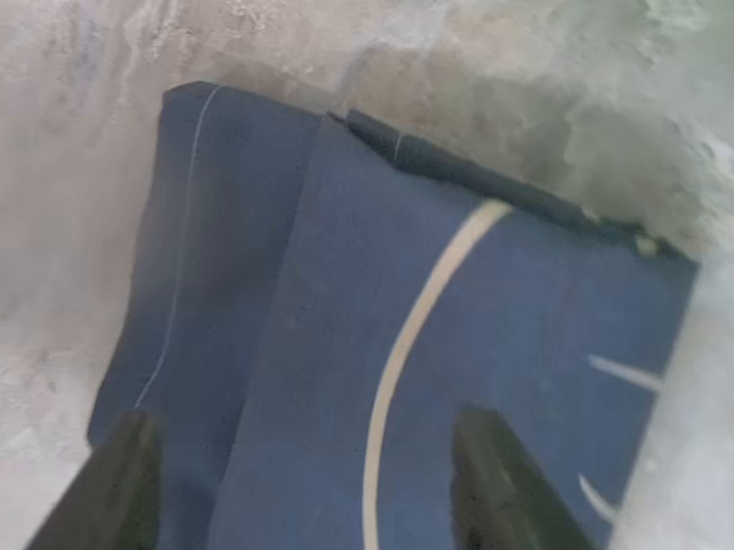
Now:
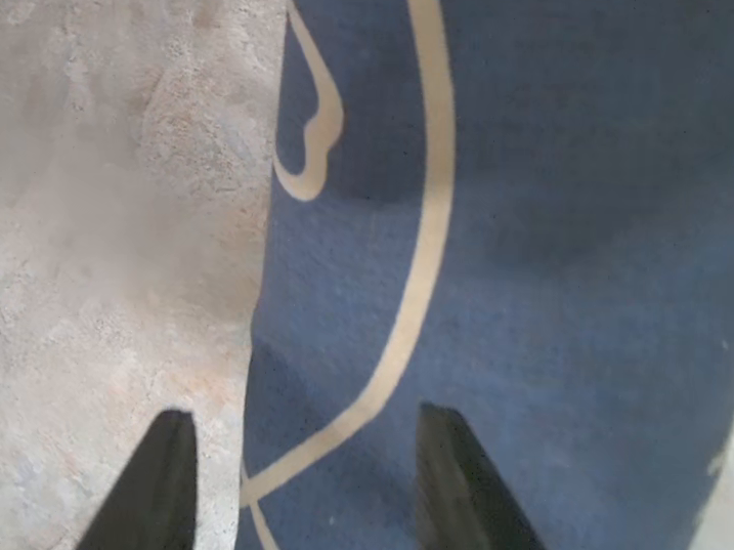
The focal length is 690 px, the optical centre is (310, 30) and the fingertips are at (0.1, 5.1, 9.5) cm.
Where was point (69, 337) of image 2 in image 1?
[28, 446]
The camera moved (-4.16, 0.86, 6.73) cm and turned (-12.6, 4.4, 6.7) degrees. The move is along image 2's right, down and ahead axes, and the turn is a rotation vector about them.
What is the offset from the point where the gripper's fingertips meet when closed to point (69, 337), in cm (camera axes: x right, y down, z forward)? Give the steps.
Same point in image 1: (28, 446)
Lens distortion: small, but non-square pixels can throw off triangulation
Depth ≈ 29.9 cm
Right of the camera ≈ -10.5 cm
Down from the camera ≈ 12.4 cm
From the fingertips = (right, down, depth) - fingertips = (-10.5, 12.4, 29.9) - (0.1, 5.1, 9.5) = (-10.6, 7.3, 20.4) cm
If I closed now, would that point be between the fingertips? no
